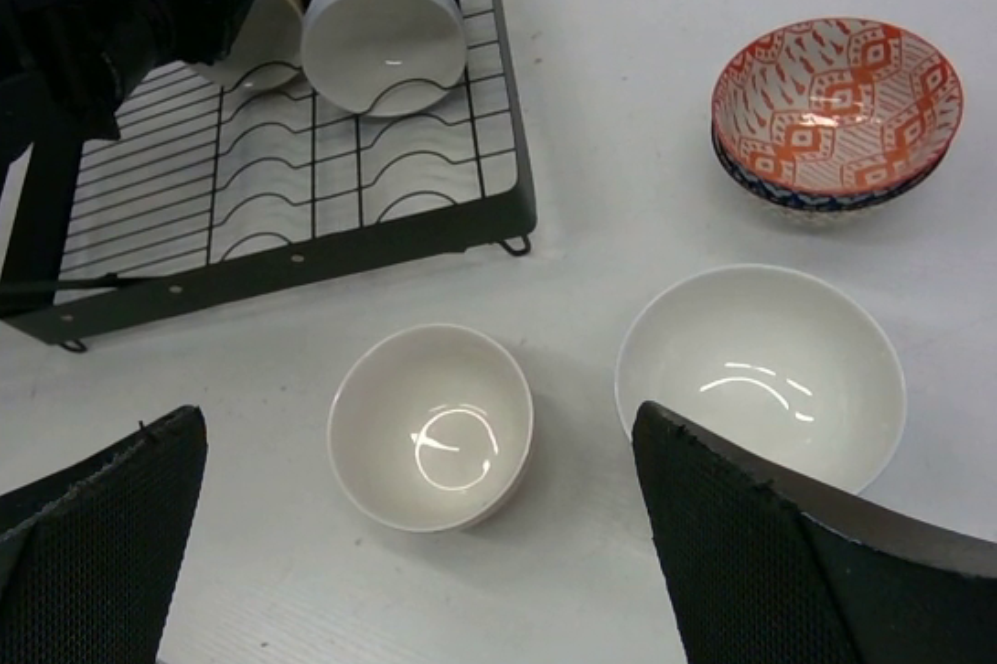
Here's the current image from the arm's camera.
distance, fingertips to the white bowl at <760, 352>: 28.3 cm
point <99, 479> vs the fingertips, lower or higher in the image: lower
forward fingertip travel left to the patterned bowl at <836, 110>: 27.9 cm
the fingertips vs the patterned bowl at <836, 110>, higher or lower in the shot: lower
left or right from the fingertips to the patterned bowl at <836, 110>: right
